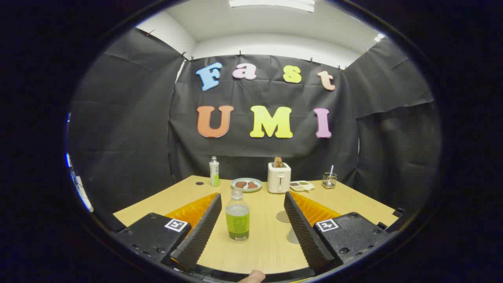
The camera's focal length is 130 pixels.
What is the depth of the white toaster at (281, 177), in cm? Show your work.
Actual span ≈ 12.2 cm
Opposite edges: (267, 177), (290, 178)
Span in pixels = √((290 - 267)² + (178 - 177)²) = 23 px
Distance = focal length · actual span / span in pixels = 130 · 12.2 / 23 = 69.0 cm
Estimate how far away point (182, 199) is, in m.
0.45
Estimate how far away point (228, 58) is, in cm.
99.7
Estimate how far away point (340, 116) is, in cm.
98.2
